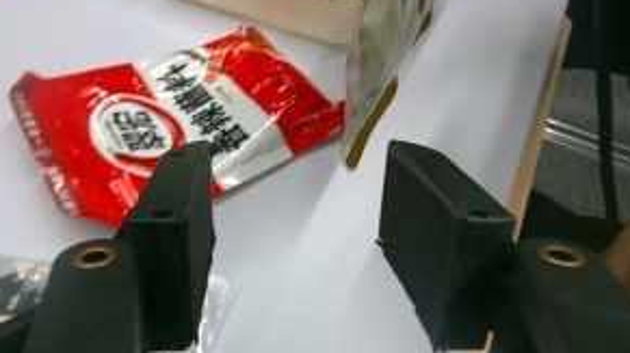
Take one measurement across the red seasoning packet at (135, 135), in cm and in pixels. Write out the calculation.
True size ~ 20.6 cm
Edges: (34, 157), (322, 95)
Apparent size = sqrt((322 - 34)**2 + (157 - 95)**2) = 295 px
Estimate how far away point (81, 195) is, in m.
0.291
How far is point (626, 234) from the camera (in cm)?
31.7
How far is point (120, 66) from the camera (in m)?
0.382
